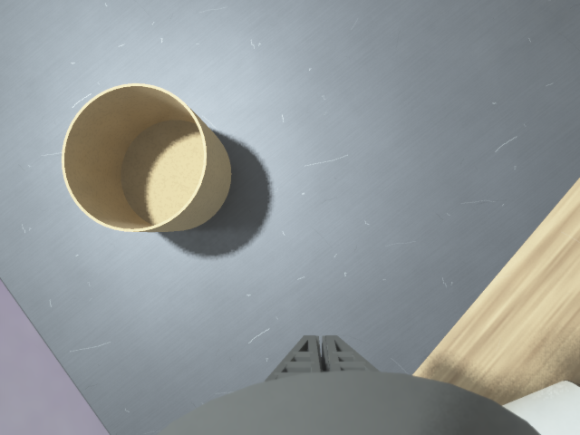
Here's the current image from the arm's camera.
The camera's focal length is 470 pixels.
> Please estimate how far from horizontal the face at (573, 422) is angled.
59 deg
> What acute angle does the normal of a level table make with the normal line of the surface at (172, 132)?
0 deg
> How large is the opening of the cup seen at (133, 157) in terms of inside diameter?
6.8 centimeters
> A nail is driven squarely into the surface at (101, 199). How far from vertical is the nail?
89 deg
